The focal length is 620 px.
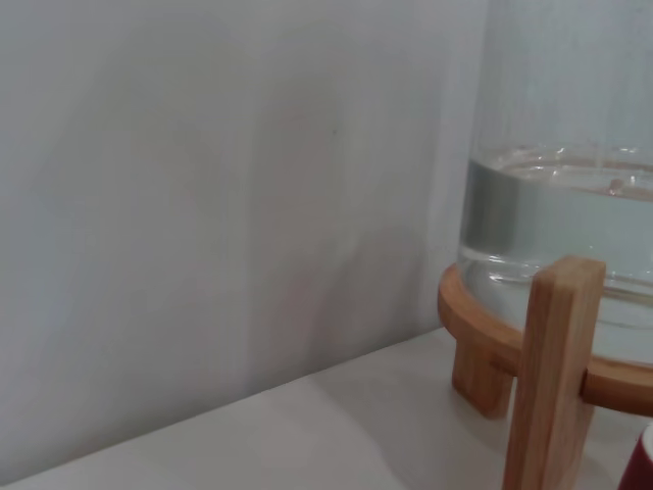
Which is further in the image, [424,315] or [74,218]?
[424,315]

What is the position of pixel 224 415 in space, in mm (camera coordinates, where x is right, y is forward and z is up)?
(-55, 364, -98)

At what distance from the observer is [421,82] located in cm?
41.9

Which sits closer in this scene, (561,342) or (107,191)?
(561,342)

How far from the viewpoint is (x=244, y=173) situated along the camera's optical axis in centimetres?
35.1

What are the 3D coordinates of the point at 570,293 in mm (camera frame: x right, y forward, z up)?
(79, 196, -14)

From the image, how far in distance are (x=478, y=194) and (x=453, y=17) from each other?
0.650 feet

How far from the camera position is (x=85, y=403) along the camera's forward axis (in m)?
0.334

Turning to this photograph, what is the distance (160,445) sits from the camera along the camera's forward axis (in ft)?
1.101

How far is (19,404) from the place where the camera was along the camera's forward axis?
0.313 m

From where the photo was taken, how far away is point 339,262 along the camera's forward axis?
0.421 meters

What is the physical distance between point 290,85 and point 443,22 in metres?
0.130

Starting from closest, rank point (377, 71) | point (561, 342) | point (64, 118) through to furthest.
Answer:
point (561, 342) < point (64, 118) < point (377, 71)

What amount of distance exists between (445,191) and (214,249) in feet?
0.654

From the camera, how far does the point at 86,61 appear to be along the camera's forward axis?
0.922ft

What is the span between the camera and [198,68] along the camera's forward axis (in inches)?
12.42

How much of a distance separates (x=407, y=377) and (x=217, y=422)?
13.2 centimetres

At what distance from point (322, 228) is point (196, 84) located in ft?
0.419

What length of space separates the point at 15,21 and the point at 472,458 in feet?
0.999

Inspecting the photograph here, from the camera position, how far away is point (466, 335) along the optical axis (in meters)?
0.263

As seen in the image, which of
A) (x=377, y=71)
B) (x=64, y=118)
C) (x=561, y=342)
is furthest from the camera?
(x=377, y=71)

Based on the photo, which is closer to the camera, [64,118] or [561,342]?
[561,342]

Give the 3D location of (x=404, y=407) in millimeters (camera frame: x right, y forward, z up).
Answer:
(52, 382, -98)
